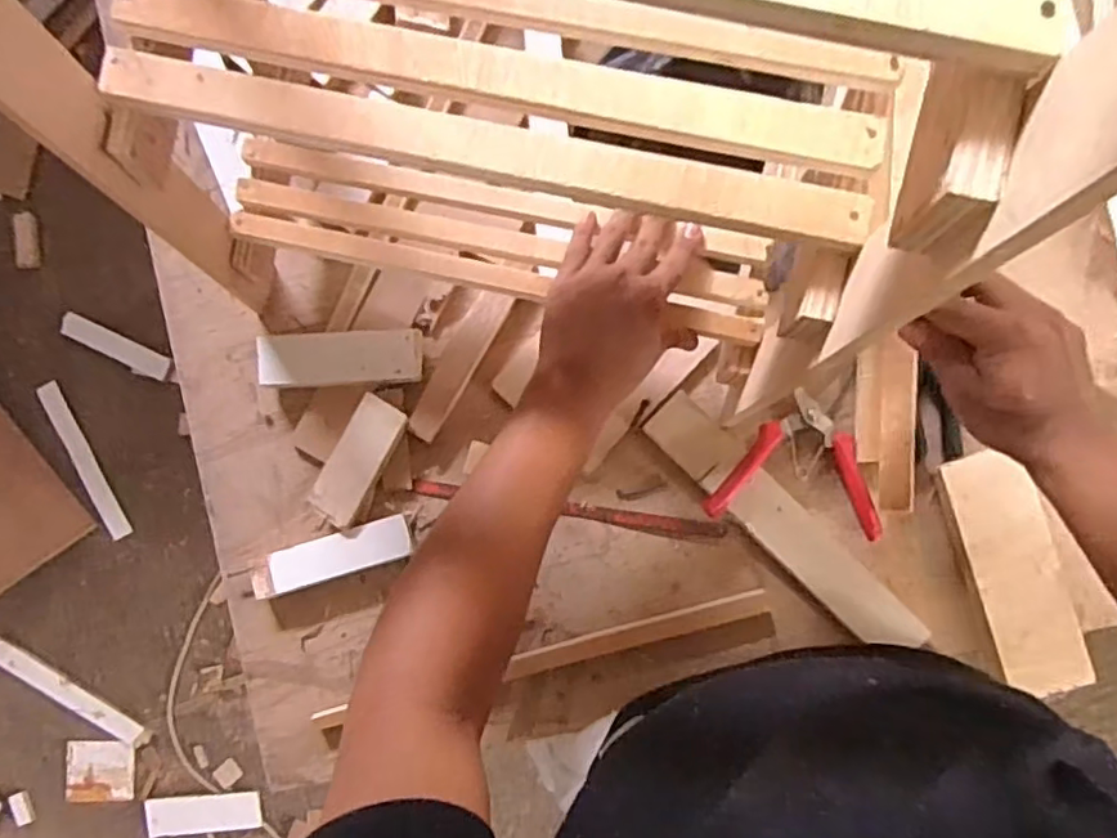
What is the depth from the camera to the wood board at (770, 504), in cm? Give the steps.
Edges: (664, 403), (911, 647)
True size parallel to the image plane ≈ 30.4 cm
Size in pixels = √((911 − 664)² + (647 − 403)²) = 347 px
Focal length ≈ 730 px
Distance = focal length × true size / size in pixels = 730 × 30.4 / 347 = 64.0 cm
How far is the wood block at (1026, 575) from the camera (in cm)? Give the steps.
Edges: (976, 454), (1054, 695)
True size parallel to the image plane ≈ 21.7 cm
Size in pixels = √((1054 − 976)² + (695 − 454)²) = 253 px
Distance = focal length × true size / size in pixels = 730 × 21.7 / 253 = 62.6 cm
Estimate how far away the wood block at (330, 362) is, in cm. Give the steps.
Edges: (256, 361), (424, 355)
True size parallel to the image plane ≈ 15.2 cm
Size in pixels = √((424 − 256)² + (361 − 355)²) = 168 px
Distance = focal length × true size / size in pixels = 730 × 15.2 / 168 = 66.0 cm
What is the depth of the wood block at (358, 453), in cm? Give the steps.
Edges: (390, 403), (325, 520)
True size parallel to the image plane ≈ 12.2 cm
Size in pixels = √((390 − 325)² + (520 − 403)²) = 134 px
Distance = focal length × true size / size in pixels = 730 × 12.2 / 134 = 66.5 cm
